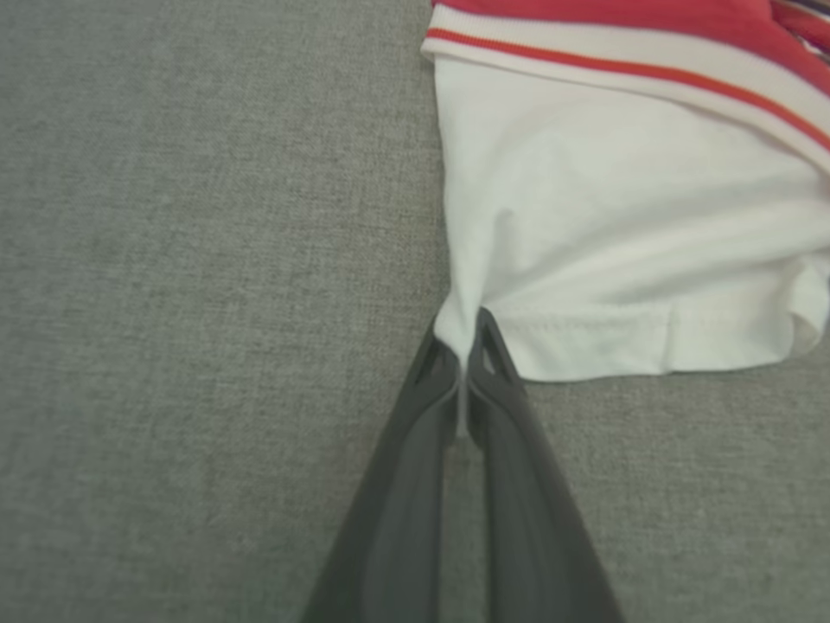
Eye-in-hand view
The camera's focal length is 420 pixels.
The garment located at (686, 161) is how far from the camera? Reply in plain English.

That's 10.6 cm.

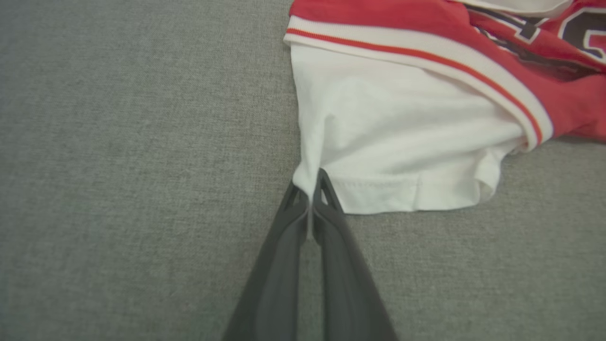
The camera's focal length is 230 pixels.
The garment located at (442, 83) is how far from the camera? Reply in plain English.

That's 11.2 cm.

